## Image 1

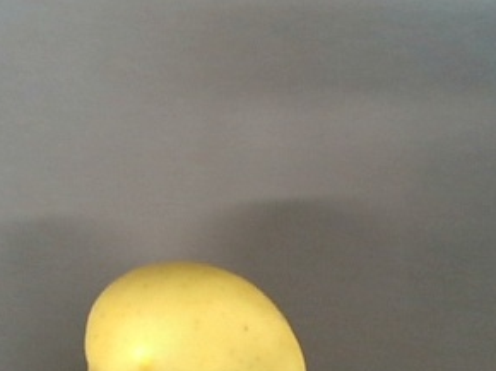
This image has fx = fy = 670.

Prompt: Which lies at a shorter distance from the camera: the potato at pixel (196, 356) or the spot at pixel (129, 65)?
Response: the potato at pixel (196, 356)

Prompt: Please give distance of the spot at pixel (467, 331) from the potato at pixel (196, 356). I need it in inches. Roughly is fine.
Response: 6 inches

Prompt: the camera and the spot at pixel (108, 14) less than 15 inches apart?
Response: yep

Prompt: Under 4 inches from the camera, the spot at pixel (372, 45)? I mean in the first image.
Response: nope

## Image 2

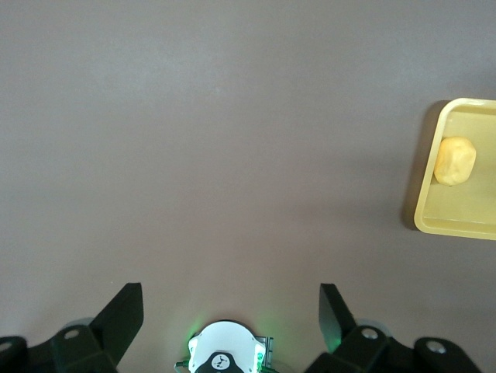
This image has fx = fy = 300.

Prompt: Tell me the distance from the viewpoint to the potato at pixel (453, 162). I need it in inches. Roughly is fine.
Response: 21 inches

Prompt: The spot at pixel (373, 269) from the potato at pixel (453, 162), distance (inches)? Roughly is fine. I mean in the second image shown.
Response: 10 inches

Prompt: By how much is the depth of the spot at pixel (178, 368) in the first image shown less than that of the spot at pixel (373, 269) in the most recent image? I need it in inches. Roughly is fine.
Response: 20 inches

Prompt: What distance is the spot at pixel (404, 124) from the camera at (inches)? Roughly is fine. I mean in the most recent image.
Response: 22 inches

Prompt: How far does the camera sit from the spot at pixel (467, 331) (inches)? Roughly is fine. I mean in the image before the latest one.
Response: 10 inches

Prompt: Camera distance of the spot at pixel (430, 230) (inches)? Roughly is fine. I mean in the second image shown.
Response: 23 inches

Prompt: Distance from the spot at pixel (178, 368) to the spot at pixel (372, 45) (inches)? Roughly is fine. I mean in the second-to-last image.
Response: 5 inches

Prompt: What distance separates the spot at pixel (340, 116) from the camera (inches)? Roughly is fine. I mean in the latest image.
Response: 23 inches

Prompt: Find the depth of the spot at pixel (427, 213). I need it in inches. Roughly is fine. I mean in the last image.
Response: 24 inches

